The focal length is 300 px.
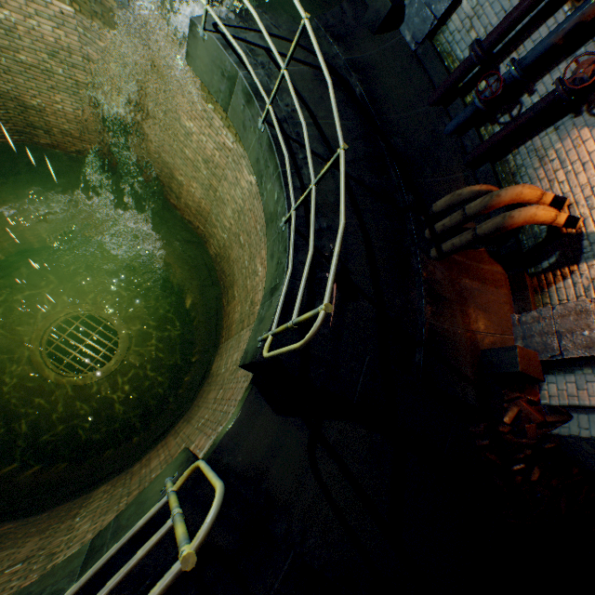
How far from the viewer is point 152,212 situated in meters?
9.14

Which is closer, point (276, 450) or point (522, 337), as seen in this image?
point (276, 450)

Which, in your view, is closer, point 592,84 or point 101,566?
point 101,566

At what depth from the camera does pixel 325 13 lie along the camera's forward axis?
490cm

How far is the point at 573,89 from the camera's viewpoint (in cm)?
362

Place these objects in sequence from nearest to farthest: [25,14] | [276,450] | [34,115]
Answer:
[276,450] → [25,14] → [34,115]

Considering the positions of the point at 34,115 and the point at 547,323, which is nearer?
the point at 547,323

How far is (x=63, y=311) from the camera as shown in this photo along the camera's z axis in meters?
11.4

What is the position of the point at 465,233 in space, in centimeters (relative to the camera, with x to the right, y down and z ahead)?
(218, -83, 387)

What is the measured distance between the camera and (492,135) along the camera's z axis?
4.48 meters

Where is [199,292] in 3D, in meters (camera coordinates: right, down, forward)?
(-3.42, -0.18, 10.37)

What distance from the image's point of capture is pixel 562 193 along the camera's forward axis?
3977mm

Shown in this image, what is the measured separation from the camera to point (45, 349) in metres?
10.9

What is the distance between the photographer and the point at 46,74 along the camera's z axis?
5.62 meters

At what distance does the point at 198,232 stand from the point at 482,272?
22.5 feet

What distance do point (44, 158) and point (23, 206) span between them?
241 cm

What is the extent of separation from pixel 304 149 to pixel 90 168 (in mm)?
7064

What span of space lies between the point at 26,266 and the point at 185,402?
8.38 meters

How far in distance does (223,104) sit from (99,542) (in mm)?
5214

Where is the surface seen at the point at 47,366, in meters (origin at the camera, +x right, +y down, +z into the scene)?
(-9.07, 2.52, 10.81)

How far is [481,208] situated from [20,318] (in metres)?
14.5

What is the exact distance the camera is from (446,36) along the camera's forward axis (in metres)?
4.85

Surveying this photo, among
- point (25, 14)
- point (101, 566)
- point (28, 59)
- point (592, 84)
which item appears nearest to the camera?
point (101, 566)
